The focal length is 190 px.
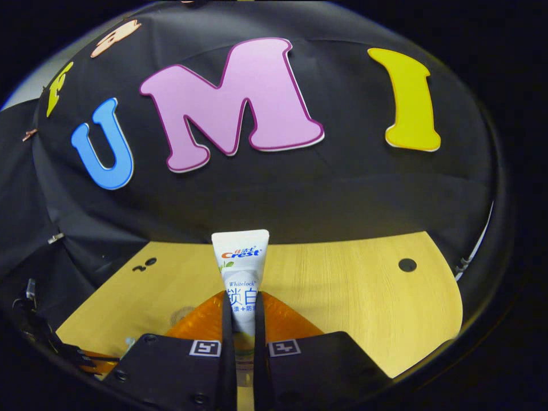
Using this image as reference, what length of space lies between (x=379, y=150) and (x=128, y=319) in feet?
2.598

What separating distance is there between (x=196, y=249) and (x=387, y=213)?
642 mm

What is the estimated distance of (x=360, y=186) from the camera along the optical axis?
1.280 ft

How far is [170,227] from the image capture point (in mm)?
570

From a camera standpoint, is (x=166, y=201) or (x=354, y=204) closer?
(x=354, y=204)

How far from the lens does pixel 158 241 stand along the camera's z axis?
0.689 m

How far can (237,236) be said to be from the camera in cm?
14.4

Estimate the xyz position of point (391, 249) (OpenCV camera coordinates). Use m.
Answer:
(0.329, 0.128, 0.415)

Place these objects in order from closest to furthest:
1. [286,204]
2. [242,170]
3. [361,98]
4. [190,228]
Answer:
[361,98]
[242,170]
[286,204]
[190,228]

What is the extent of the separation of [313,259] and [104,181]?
72.3 centimetres

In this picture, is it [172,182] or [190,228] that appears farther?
[190,228]

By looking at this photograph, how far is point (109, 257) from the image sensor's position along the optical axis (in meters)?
0.628

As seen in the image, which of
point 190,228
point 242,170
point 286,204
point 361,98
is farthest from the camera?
point 190,228

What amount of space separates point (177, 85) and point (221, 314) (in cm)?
43.7

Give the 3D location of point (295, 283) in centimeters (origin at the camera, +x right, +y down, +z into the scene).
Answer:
(5.7, 20.6, 39.6)

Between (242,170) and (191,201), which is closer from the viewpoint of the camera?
(242,170)

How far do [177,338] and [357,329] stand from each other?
1.079 feet

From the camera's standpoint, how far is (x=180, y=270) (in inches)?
19.79

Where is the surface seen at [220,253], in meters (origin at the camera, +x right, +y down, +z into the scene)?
(-0.042, 0.044, 0.136)

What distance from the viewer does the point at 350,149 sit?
34.2cm

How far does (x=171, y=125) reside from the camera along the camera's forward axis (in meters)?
0.320

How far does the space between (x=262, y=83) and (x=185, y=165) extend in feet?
0.894

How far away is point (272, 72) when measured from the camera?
257 millimetres
